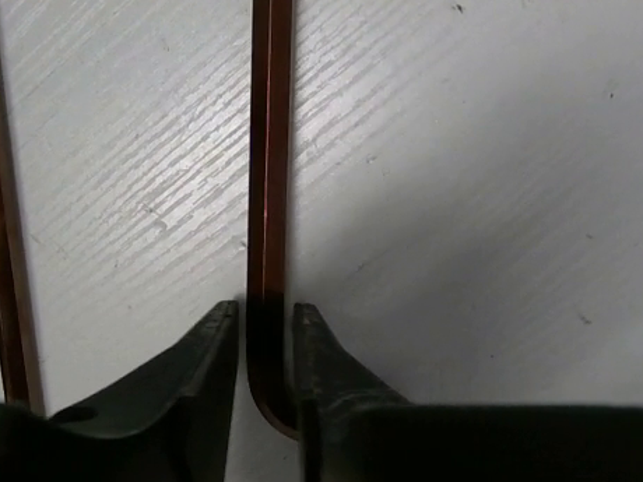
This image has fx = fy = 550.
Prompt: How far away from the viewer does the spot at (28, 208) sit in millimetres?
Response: 151 mm

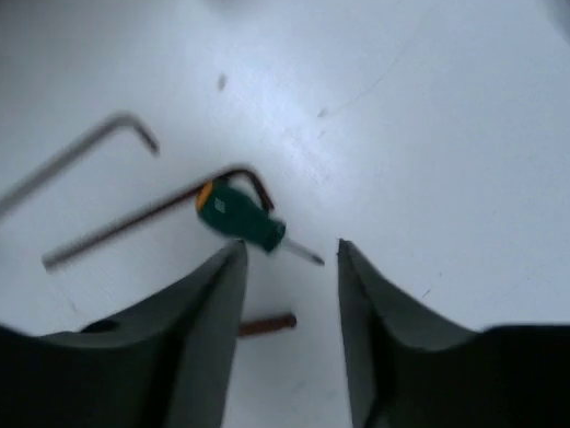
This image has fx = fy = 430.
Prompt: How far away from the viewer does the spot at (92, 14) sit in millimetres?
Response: 300 mm

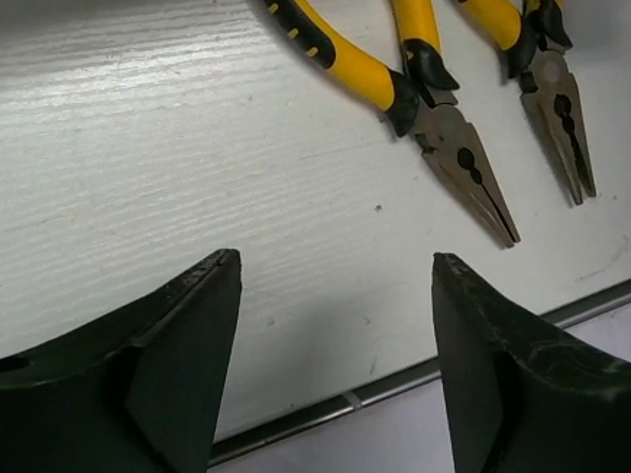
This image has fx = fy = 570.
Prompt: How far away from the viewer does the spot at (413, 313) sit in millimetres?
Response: 232 mm

